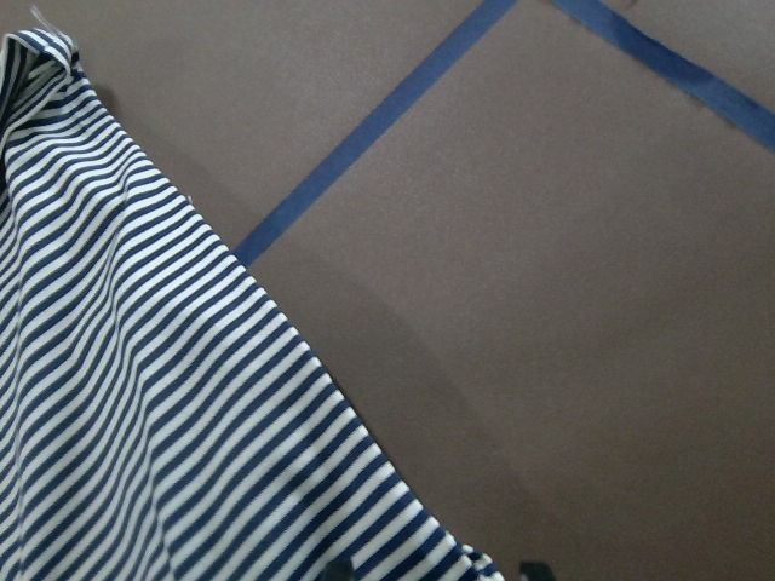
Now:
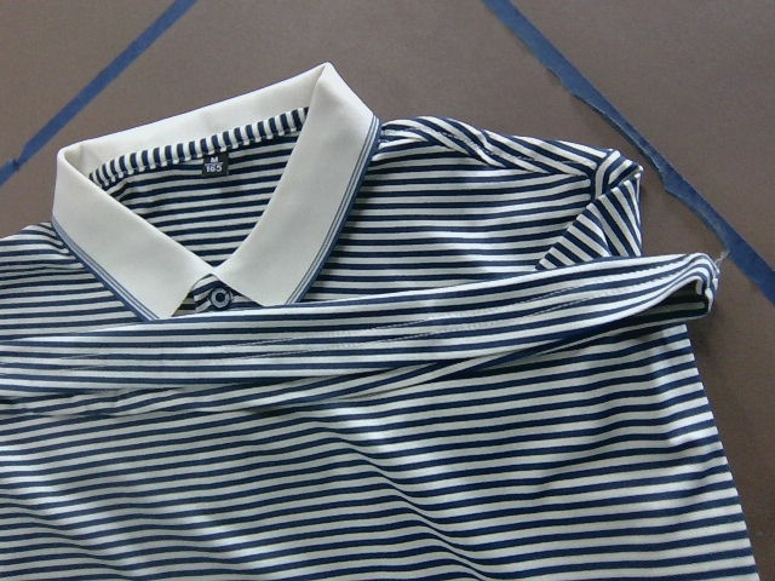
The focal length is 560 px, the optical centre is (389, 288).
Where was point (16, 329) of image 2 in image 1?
out of view
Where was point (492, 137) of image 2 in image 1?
out of view
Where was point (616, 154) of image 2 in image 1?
out of view
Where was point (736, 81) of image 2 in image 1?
out of view
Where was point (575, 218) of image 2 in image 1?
out of view
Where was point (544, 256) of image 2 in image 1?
out of view
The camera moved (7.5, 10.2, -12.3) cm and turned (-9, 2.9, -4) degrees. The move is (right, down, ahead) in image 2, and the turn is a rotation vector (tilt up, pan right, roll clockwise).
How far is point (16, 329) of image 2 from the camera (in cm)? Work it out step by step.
Match in image 1: out of view, so can't triangulate
Depth ≈ 31.6 cm
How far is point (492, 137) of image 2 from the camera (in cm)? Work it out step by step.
Match in image 1: out of view, so can't triangulate
Depth ≈ 27.8 cm
